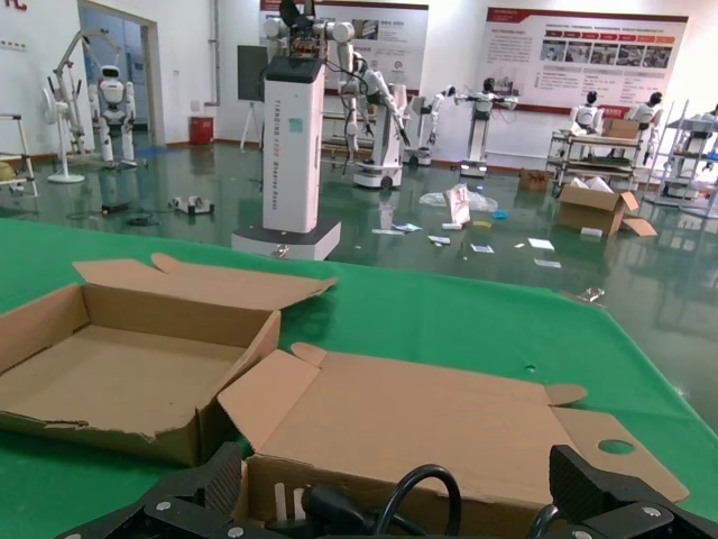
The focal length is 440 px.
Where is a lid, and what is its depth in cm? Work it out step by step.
Pixel: (130, 272)
Edges: (74, 262), (310, 296)
Size in the image = √((310 − 74)² + (296 − 262)²) = 238 px
Physical size ≈ 30.5 cm
Depth = focal length × physical size ÷ size in the image = 440 × 30.5 ÷ 238 = 56.4 cm
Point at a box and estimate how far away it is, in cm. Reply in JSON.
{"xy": [348, 421], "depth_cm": 34.9}
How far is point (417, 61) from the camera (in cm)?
642.2
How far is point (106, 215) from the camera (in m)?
3.73
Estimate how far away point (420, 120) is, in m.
6.65
